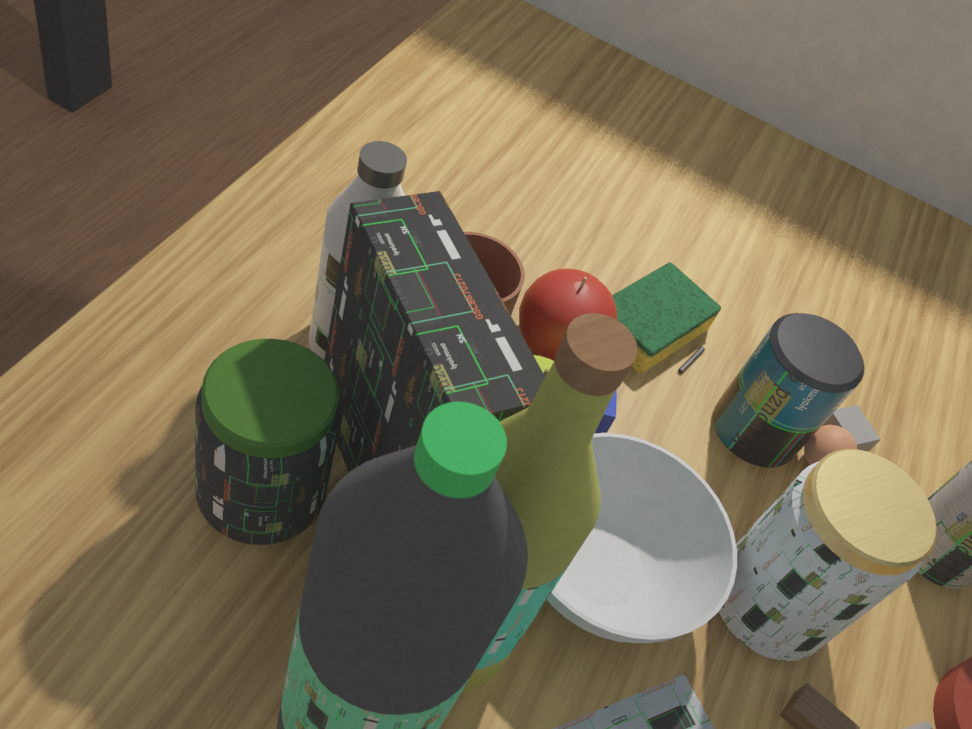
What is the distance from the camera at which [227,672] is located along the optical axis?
0.571 meters

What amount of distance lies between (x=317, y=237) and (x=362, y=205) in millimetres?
257

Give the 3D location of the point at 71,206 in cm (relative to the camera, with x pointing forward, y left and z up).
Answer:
(188.0, 81.0, 30.9)

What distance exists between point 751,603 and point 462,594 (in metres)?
0.337

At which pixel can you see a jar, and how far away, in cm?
(827, 553), 56.7 cm

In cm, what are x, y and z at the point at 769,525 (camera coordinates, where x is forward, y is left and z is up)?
(61.2, -18.1, -10.2)

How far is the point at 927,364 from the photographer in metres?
0.886

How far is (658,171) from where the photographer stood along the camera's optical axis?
97.1cm

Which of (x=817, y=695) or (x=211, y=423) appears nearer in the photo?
(x=211, y=423)

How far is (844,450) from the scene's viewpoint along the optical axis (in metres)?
0.598

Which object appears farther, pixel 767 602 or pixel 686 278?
pixel 686 278

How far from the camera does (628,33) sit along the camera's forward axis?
1.079 meters

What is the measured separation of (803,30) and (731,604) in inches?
24.80

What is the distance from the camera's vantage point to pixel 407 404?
0.541m

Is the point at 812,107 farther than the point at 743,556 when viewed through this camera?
Yes

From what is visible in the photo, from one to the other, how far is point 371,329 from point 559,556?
0.188 meters

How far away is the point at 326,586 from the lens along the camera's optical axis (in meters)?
0.371

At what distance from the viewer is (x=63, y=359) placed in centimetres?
67.6
